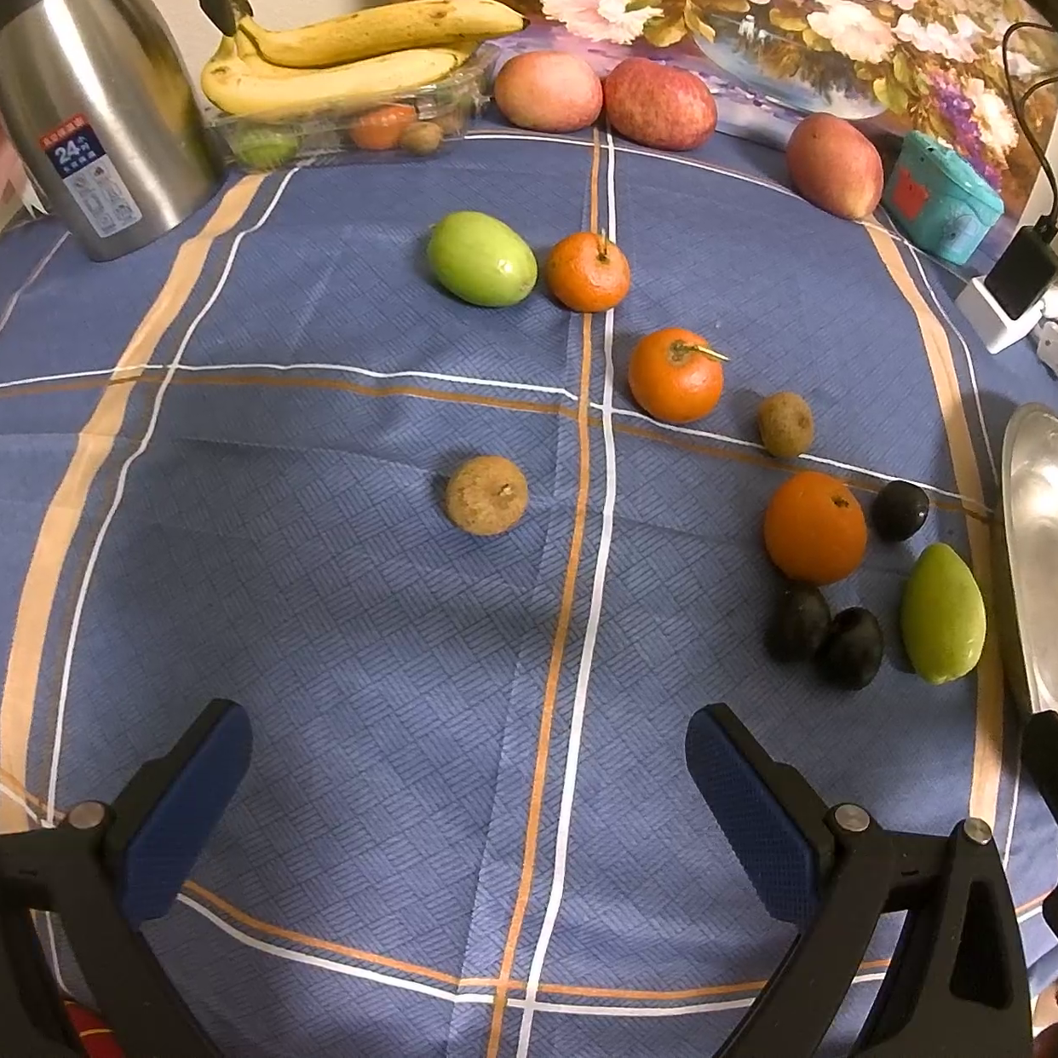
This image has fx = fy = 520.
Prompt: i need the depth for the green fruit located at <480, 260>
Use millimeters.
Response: I'd estimate 189 mm.

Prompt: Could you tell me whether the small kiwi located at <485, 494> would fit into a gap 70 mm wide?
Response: Yes

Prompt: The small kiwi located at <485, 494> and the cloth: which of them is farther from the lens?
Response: The cloth.

